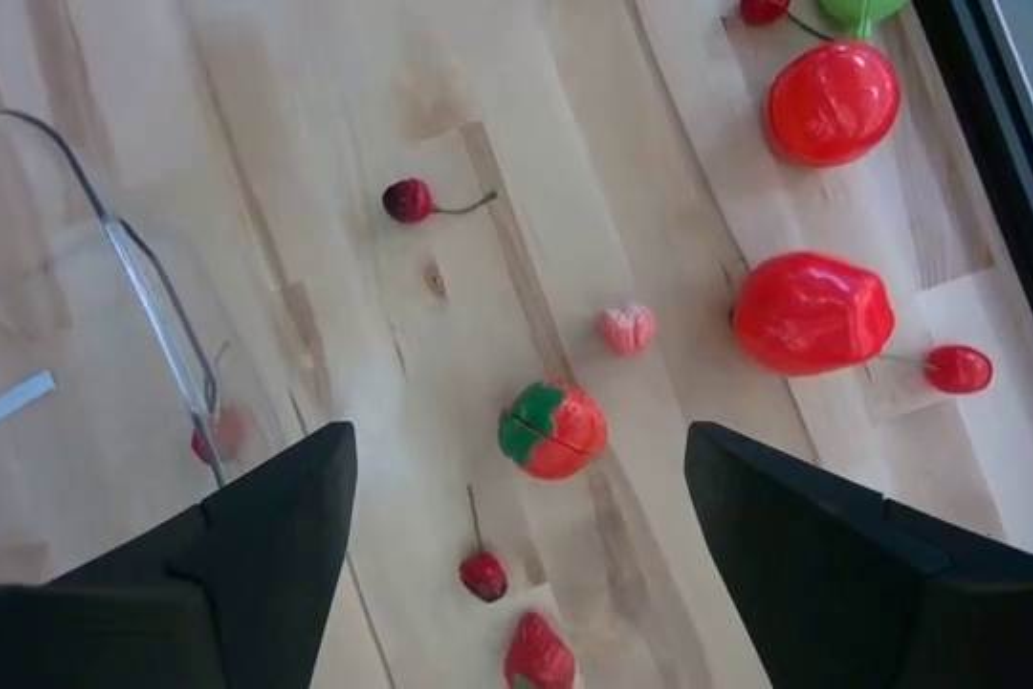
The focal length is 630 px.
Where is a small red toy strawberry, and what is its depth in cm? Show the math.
Location: (540, 661)
Endpoints: (507, 649), (569, 649)
Size in the image = 569 − 507 = 62 px
Physical size ≈ 2.8 cm
Distance = focal length × physical size ÷ size in the image = 630 × 2.8 ÷ 62 = 28.5 cm
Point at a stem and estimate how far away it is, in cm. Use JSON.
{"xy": [492, 194], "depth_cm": 30.8}
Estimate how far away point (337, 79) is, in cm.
31.0
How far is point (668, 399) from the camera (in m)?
0.304
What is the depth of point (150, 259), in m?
0.303
